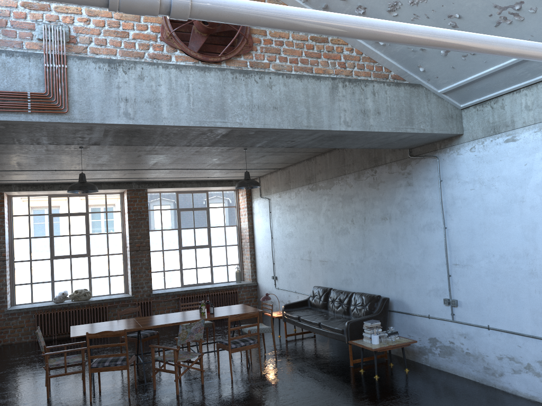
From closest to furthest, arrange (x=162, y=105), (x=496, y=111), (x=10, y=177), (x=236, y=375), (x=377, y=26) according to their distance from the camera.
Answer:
(x=377, y=26) < (x=162, y=105) < (x=496, y=111) < (x=236, y=375) < (x=10, y=177)

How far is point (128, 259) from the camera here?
1296 cm

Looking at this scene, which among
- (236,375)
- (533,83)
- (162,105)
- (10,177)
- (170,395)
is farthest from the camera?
(10,177)

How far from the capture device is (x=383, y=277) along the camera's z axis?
27.3 ft

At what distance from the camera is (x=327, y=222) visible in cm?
1004

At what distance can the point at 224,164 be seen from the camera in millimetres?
10832

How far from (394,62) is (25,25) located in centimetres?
425

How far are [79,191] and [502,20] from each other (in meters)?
6.73

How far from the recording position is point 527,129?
561 cm

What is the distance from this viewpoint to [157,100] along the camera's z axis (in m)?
4.87

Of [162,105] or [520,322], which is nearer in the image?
[162,105]

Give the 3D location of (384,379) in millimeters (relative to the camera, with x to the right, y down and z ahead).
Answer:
(1653, 2569, 6832)

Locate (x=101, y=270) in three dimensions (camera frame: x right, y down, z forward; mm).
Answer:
(-4702, 1891, 13051)

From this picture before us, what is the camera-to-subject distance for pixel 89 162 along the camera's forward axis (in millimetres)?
9315

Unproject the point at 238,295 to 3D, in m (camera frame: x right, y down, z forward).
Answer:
(-0.95, 2.72, 13.73)

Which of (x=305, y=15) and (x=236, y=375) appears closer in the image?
(x=305, y=15)

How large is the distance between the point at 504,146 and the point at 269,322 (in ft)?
25.2

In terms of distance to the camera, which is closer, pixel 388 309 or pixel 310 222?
pixel 388 309

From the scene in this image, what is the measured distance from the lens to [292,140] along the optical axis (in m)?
6.14

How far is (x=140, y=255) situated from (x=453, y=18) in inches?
397

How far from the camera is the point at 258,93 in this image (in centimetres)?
534

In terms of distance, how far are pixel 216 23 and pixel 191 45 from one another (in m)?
0.45

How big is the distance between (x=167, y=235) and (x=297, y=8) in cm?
1247
